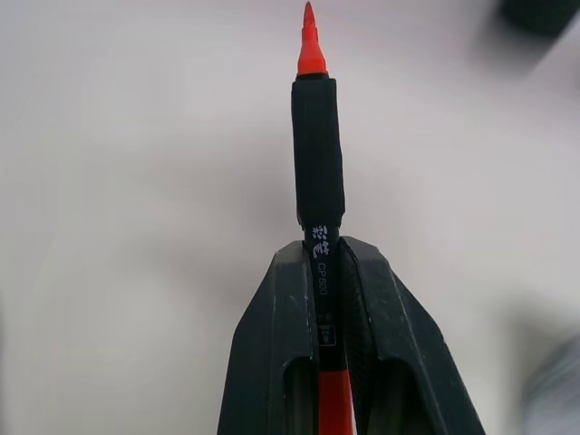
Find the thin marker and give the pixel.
<317, 154>
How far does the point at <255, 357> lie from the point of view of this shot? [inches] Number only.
2.4
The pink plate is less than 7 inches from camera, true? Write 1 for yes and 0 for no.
Not in view.
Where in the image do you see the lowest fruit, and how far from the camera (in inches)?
Not found.
